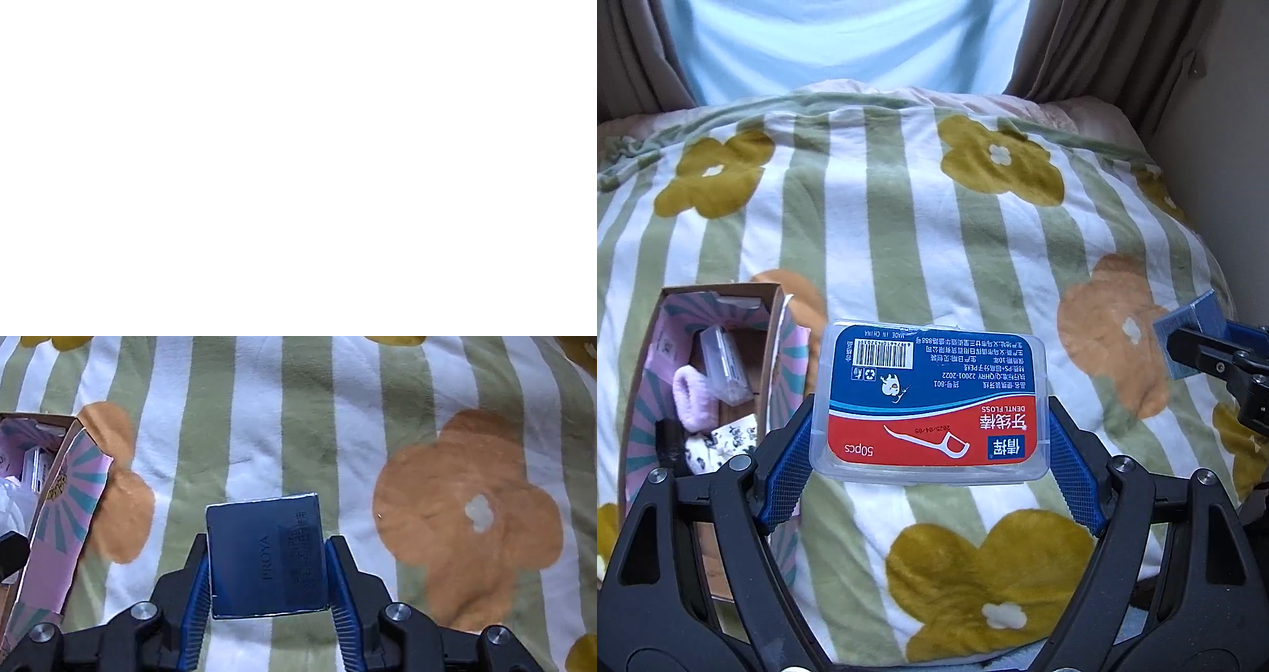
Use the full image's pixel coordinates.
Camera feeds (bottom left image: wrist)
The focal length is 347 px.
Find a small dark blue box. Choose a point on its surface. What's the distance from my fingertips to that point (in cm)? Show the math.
Where the fingertips would meet: pixel (270, 552), depth ≈ 12.9 cm
Small dark blue box: pixel (268, 561), depth ≈ 11.1 cm
Forward = object depth - fingertip depth = 11.1 - 12.9 = -1.8 cm
Right of the fingertips ≈ -0.1 cm
Down from the fingertips ≈ -0.2 cm
Total distance = √(forward² + right² + down²) = √((-1.8)² + (-0.1)² + (-0.2)²) = 1.8 cm
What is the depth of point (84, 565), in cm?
38.5
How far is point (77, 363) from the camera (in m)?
0.524
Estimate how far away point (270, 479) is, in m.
0.433
